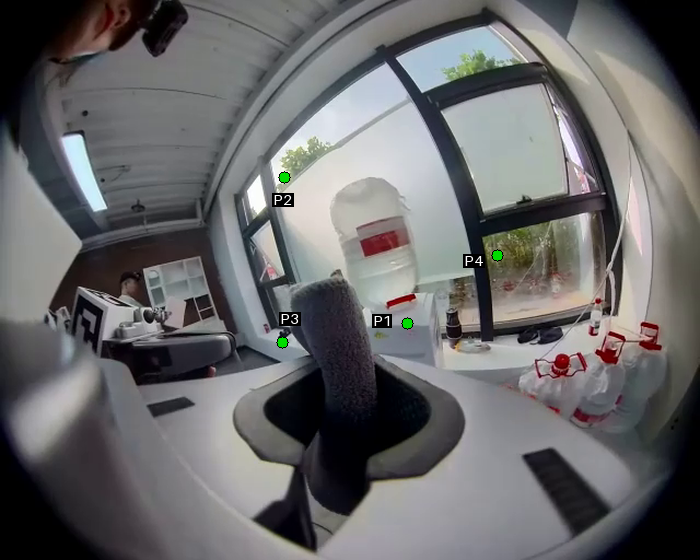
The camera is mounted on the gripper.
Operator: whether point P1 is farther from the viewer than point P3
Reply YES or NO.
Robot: NO.
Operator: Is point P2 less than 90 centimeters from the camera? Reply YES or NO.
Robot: NO.
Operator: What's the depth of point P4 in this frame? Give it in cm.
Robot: 79.0 centimeters.
